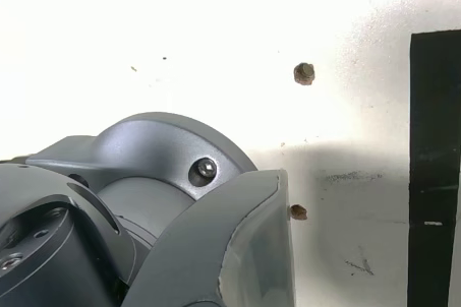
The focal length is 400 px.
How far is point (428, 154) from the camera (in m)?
0.16
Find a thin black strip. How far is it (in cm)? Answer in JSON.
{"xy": [439, 53], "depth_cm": 14.1}
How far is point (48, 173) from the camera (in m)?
0.12
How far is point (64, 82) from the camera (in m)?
0.19
